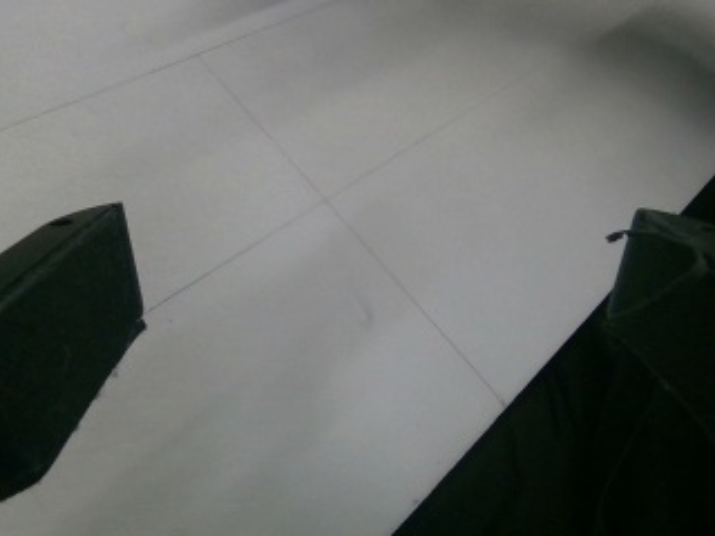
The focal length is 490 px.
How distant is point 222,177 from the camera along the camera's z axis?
19.3cm

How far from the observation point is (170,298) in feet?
0.549

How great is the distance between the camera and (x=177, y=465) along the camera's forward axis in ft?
0.480

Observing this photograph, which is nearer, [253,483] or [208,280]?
[253,483]

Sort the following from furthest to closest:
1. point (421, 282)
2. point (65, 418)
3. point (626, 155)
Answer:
point (626, 155) → point (421, 282) → point (65, 418)

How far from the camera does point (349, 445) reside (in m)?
0.163

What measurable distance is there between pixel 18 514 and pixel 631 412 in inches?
10.10

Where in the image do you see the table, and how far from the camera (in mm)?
[316, 135], 215 mm

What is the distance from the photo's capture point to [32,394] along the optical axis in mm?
62

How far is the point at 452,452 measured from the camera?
0.566ft

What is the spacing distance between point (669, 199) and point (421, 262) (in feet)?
0.507

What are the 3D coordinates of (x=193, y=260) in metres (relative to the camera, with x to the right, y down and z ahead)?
(-0.060, -0.003, 0.175)

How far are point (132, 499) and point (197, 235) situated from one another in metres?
0.090

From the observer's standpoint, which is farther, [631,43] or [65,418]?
[631,43]

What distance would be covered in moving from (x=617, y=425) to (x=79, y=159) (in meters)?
0.269

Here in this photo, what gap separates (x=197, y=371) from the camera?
0.160m

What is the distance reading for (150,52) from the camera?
8.26 inches

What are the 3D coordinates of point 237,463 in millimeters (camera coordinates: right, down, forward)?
(-38, 62, 151)
